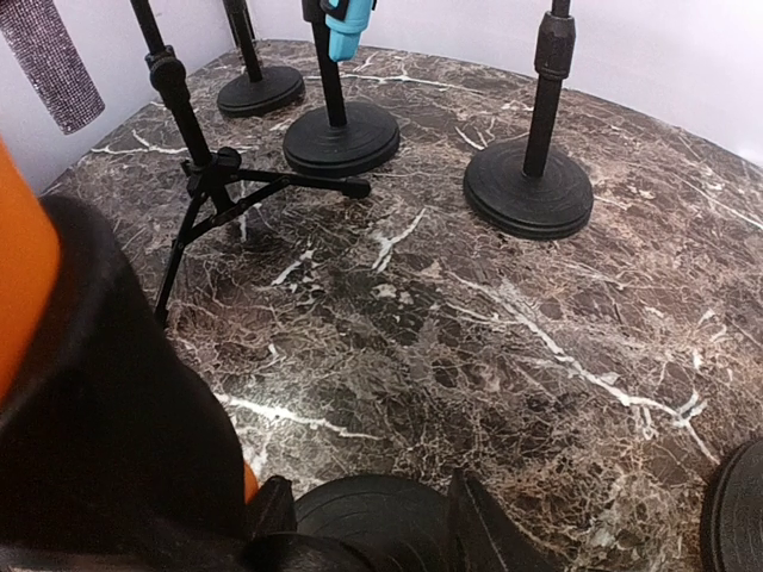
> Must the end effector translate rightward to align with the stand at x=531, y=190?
yep
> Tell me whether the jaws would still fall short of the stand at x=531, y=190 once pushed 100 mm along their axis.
yep
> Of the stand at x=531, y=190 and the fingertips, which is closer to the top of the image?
the stand at x=531, y=190
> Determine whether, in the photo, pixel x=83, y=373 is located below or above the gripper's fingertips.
above
